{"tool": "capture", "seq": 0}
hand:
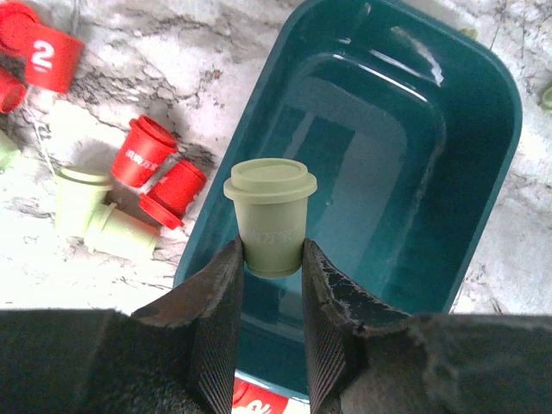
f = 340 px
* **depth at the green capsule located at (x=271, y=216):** 12 centimetres
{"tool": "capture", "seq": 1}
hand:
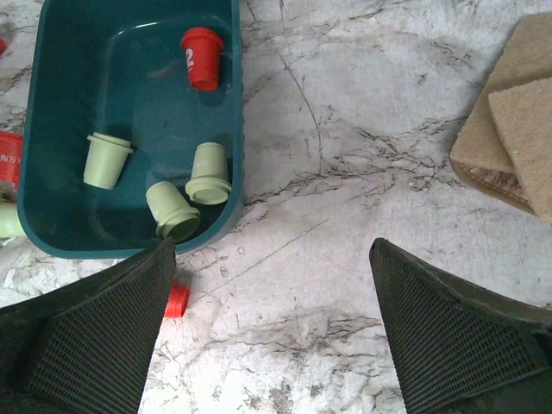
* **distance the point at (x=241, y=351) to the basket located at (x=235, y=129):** 17 centimetres
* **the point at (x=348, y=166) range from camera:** 28 centimetres
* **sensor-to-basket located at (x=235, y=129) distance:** 23 centimetres
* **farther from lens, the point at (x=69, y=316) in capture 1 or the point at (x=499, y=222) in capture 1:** the point at (x=499, y=222) in capture 1
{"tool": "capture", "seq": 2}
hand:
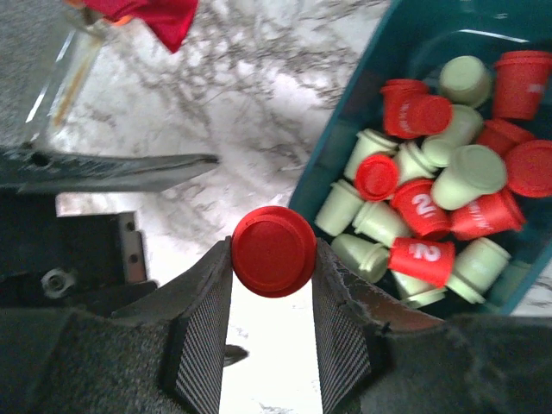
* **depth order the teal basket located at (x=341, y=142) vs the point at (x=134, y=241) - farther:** the teal basket located at (x=341, y=142)
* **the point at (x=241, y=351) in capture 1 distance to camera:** 26 centimetres
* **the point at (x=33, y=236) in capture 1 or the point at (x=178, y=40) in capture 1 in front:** the point at (x=33, y=236) in capture 1
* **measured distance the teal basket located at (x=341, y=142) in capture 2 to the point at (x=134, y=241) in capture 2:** 17 centimetres
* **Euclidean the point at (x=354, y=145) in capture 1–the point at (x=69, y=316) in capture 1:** 25 centimetres
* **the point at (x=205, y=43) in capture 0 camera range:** 25 centimetres
